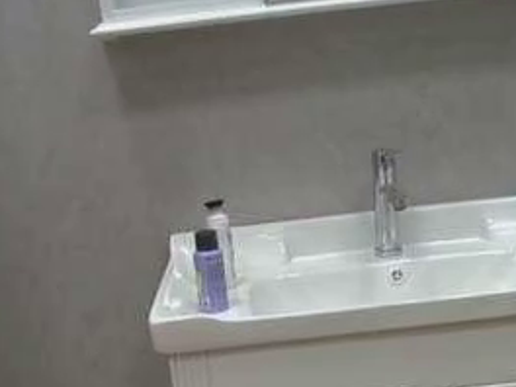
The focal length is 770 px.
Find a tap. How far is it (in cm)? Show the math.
Pixel: (391, 198)
Opposite edges: (390, 151), (390, 257)
Size in the image = 257 - 151 = 106 px
Physical size ~ 18.8 cm
Distance from the camera = focal length * physical size / size in the image = 770 * 18.8 / 106 = 136.6 cm
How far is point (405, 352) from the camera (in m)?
1.014
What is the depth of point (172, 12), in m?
1.306
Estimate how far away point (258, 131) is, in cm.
140.0
